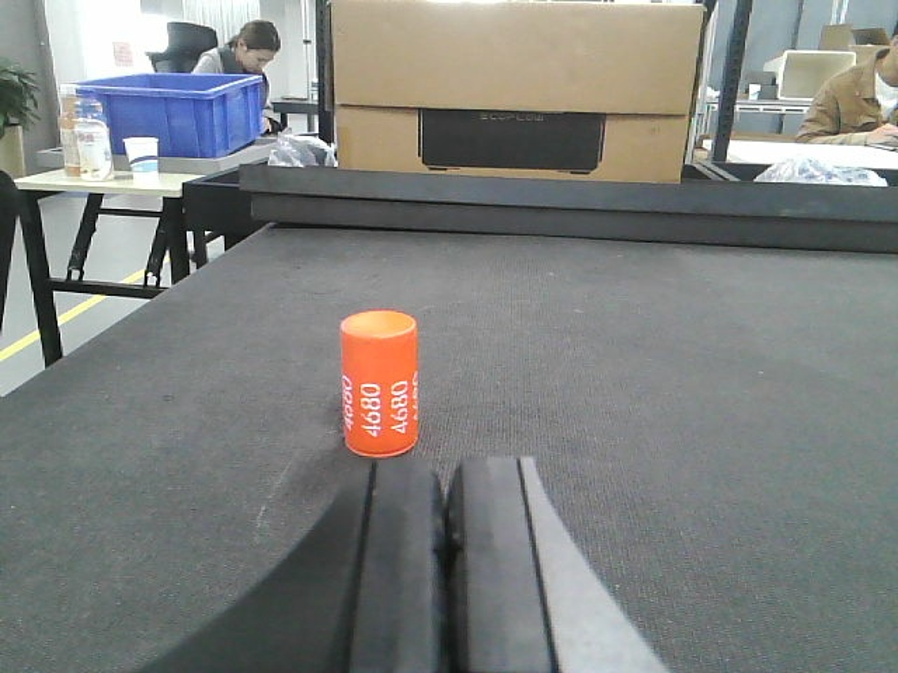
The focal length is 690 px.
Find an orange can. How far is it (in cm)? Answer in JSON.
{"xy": [380, 383], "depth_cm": 40.4}
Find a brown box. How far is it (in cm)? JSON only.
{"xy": [514, 87], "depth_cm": 89.5}
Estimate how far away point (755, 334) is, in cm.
62.3
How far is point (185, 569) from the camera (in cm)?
33.0
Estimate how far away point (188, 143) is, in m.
1.542
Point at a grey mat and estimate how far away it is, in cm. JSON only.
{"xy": [674, 391], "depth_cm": 51.4}
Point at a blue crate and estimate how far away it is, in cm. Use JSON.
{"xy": [171, 112], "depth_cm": 152.6}
